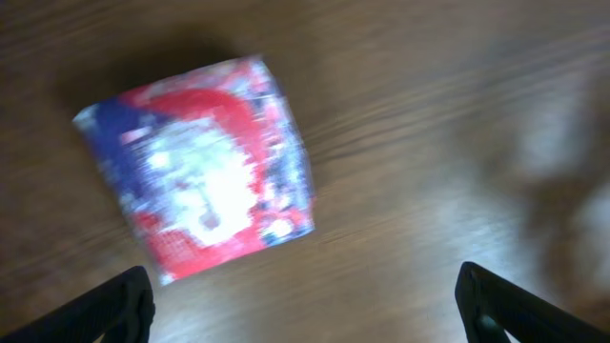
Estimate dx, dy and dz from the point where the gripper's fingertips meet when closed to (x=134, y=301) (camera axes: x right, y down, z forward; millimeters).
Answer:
(-49, 4, -7)

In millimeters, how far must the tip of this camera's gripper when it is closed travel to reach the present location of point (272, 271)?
207

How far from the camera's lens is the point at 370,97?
250 mm

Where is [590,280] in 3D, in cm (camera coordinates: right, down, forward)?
(29.6, 11.3, 32.0)

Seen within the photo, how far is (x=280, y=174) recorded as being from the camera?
206 millimetres

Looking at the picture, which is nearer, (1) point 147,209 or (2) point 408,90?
(1) point 147,209

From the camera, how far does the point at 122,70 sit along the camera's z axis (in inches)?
9.12

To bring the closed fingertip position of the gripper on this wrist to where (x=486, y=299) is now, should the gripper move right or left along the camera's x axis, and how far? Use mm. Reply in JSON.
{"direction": "right", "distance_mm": 47}

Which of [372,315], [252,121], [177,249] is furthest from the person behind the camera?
[372,315]

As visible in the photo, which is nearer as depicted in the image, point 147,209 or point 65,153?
point 147,209

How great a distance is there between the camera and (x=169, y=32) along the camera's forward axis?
0.743 ft

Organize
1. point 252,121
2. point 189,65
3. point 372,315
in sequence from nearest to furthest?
1. point 252,121
2. point 189,65
3. point 372,315

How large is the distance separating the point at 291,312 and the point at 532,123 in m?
0.282

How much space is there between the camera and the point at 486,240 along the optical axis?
29.7 centimetres

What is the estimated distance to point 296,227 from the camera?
0.219 m

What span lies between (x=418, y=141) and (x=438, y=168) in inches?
1.26

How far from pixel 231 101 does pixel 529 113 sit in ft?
0.814

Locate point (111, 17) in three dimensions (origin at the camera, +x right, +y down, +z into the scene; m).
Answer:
(-0.141, -0.112, 0.221)

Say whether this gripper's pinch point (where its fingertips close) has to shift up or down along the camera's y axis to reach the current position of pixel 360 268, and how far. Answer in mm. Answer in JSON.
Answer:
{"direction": "down", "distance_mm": 58}

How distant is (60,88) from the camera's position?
232 millimetres

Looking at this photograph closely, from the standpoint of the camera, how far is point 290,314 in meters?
0.307

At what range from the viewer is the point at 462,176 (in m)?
0.275

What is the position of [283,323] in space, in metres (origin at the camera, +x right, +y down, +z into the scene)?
(-0.023, 0.152, 0.310)

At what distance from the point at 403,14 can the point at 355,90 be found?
0.065m

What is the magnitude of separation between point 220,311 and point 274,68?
9.15 inches

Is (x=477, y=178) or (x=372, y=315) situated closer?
(x=477, y=178)

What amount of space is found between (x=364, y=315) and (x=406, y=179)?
148 mm
